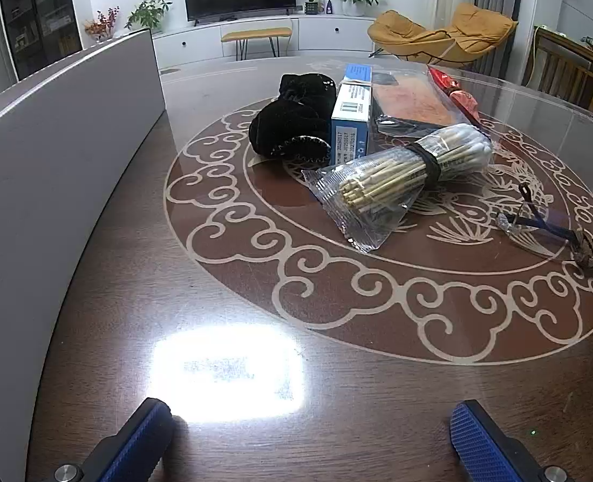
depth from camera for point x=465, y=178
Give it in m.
0.22 m

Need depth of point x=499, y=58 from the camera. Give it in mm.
1887 mm

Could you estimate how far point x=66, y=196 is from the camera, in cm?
15 cm

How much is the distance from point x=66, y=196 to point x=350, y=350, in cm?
17 cm

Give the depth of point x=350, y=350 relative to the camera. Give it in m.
0.12 m

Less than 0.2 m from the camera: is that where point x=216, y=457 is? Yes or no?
yes

